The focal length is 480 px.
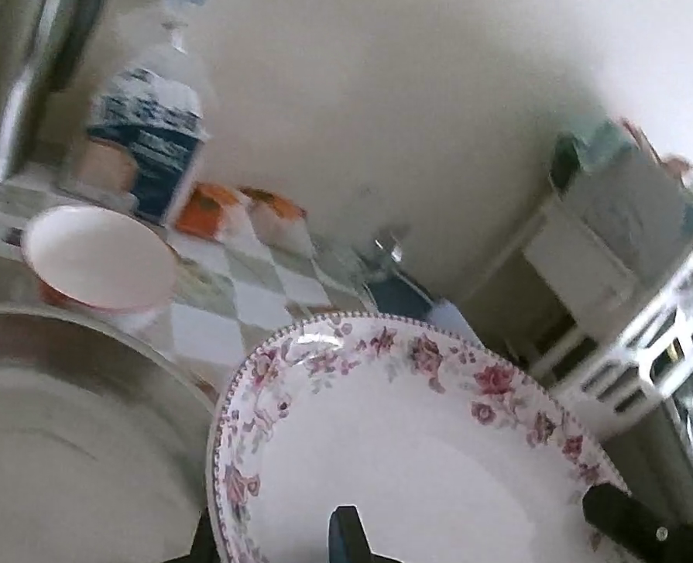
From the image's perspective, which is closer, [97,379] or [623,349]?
[97,379]

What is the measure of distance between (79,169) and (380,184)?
1.328ft

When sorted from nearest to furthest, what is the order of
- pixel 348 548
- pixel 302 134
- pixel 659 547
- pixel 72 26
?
pixel 348 548
pixel 659 547
pixel 72 26
pixel 302 134

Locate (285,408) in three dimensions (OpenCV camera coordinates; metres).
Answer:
(-0.020, 0.042, 0.152)

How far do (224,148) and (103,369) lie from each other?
399 millimetres

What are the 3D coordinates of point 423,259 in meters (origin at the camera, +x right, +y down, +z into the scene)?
(0.126, -0.040, 0.783)

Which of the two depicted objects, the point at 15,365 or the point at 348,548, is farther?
the point at 15,365

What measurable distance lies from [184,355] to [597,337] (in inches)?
22.52

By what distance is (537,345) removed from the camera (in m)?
0.993

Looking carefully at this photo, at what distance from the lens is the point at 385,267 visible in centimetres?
59.4

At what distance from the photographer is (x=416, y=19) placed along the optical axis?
54.4 cm

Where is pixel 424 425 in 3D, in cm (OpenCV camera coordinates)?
(3.4, 5.9, 19.1)

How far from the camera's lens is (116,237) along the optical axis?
1.083 ft

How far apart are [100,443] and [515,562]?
0.210m

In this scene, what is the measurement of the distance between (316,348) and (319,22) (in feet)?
1.574

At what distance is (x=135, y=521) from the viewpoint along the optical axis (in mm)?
196

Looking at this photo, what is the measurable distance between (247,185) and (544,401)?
495 mm

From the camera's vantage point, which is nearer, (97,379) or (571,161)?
(97,379)

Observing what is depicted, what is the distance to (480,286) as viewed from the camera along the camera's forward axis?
2.729 feet

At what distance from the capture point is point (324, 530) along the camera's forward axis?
131mm

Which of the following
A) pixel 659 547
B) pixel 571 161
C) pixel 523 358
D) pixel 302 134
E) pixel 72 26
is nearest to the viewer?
pixel 659 547

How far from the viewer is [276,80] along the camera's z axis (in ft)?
1.770

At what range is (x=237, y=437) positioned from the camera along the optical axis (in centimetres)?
12.2
